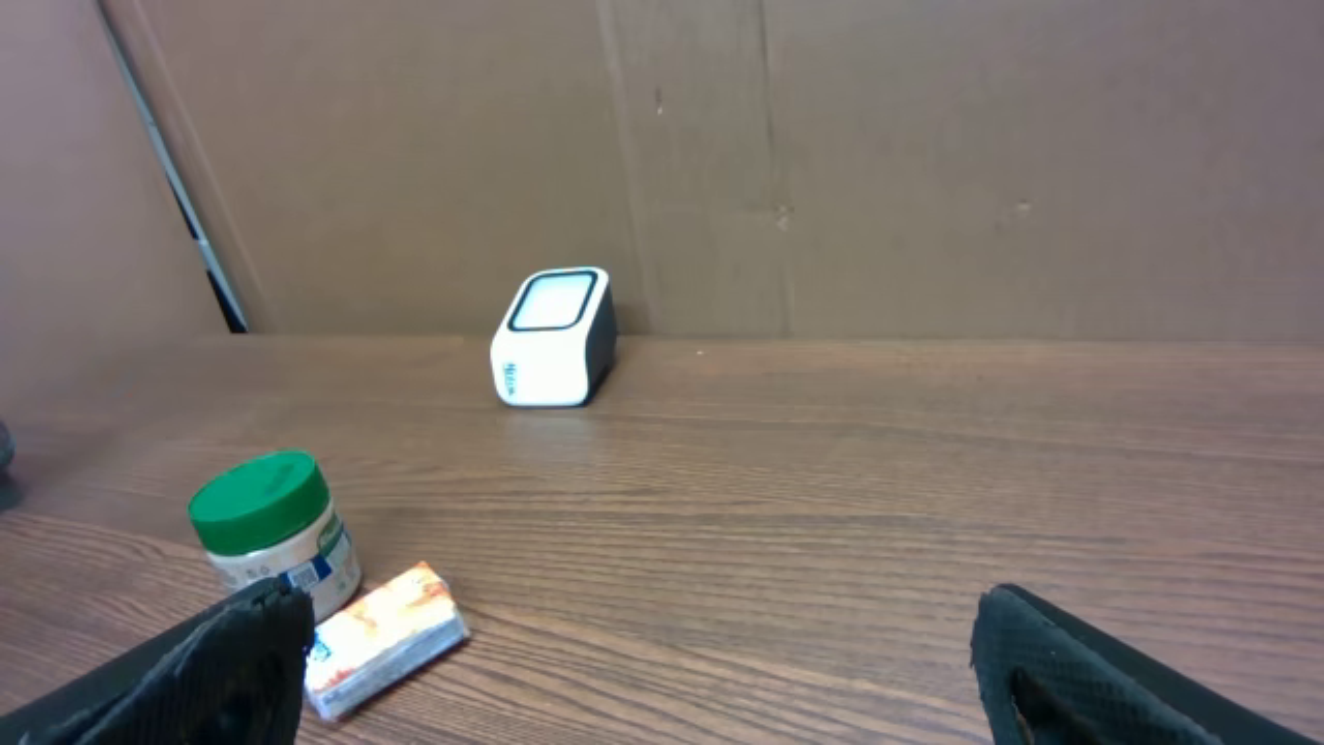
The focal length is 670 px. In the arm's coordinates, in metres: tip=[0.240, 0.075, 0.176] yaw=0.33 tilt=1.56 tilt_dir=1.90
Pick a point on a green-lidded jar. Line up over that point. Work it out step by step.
Green-lidded jar: pixel (269, 526)
Where the gripper would land: below the image
Offset right in the image ≈ -0.219 m
Offset up in the image ≈ 0.204 m
Image right, in the arm's axes = (cos(yaw), sin(yaw)) = (cos(0.33), sin(0.33)) = (0.946, 0.324)
Image up, in the arm's axes = (-sin(yaw), cos(yaw)) = (-0.324, 0.946)
Move = offset right × image right + offset up × image up = -0.219 × (0.946, 0.324) + 0.204 × (-0.324, 0.946) = (-0.273, 0.122) m
Target = tip + move = (0.240, 0.075) + (-0.273, 0.122) = (-0.033, 0.197) m
Distance to move = √((-0.273)² + 0.122²) = 0.299 m
Already lined up (within 0.02 m)? 0.299 ≥ 0.02, so no
